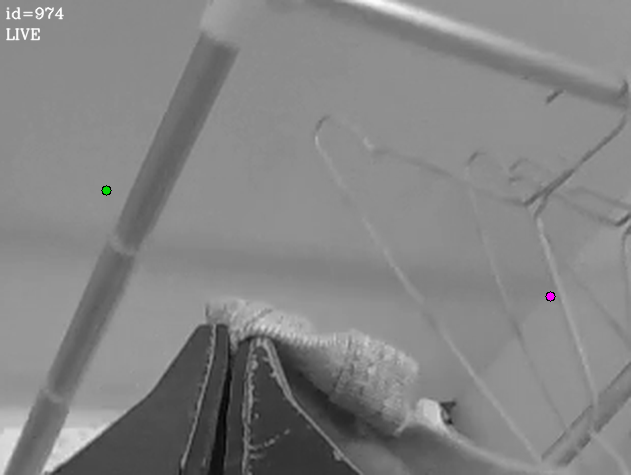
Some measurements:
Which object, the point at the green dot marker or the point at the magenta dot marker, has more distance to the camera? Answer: point at the magenta dot marker
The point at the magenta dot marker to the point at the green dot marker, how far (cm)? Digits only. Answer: 60.2
